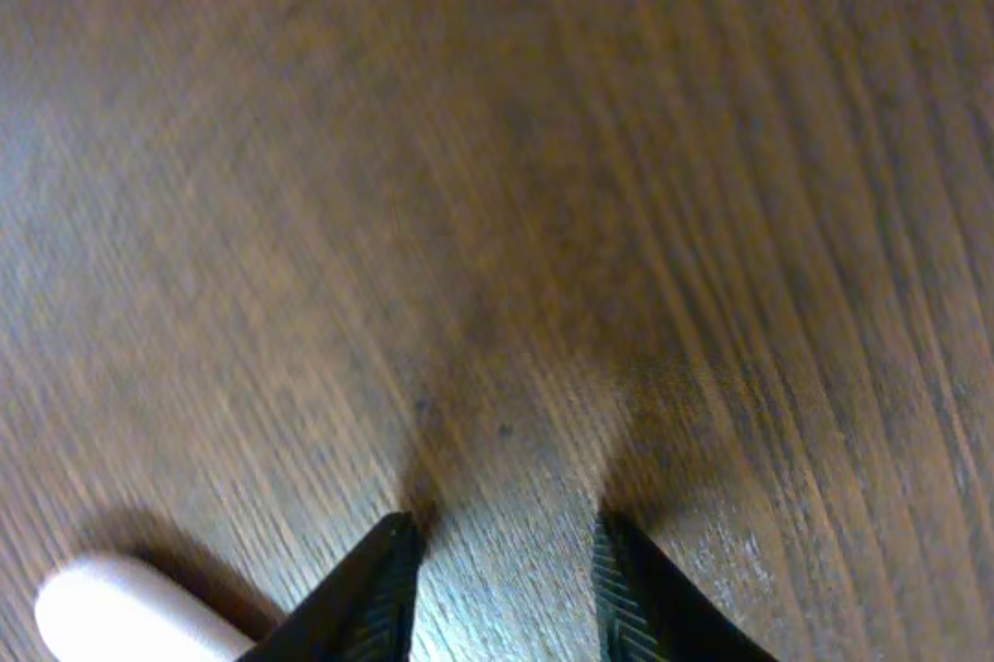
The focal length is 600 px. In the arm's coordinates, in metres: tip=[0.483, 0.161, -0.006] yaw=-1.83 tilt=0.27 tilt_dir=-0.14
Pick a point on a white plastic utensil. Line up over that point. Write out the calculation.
White plastic utensil: at (116, 613)
Spot straight below the gripper: (504, 533)
Offset right in the picture ≈ -0.065 m
Offset up in the picture ≈ -0.015 m
Picture right, in the arm's axes = (cos(yaw), sin(yaw)) = (cos(-1.83), sin(-1.83)) = (-0.256, -0.967)
Picture up, in the arm's axes = (-sin(yaw), cos(yaw)) = (0.967, -0.256)
Move = offset right · picture right + offset up · picture up = -0.065 · (-0.256, -0.967) + (-0.015) · (0.967, -0.256) = (0.002, 0.067) m
Goal = tip + move = (0.483, 0.161) + (0.002, 0.067) = (0.485, 0.228) m
Length of the move = √(0.002² + 0.067²) = 0.067 m
Already lined up (within 0.02 m)? 0.067 ≥ 0.02, so no
